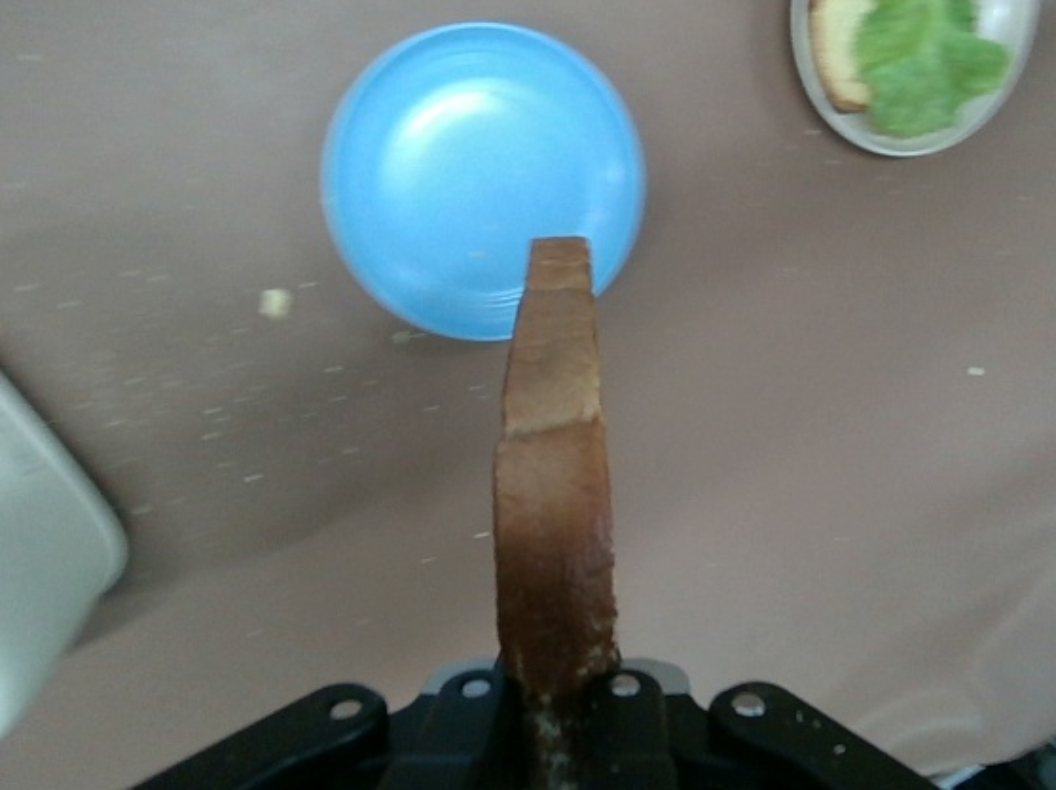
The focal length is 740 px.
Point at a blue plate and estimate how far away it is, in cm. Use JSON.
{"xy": [478, 143], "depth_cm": 47.2}
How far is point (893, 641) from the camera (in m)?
0.73
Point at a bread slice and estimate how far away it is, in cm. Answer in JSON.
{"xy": [550, 461], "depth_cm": 12.3}
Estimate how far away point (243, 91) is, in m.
0.43
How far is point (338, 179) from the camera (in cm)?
44.3
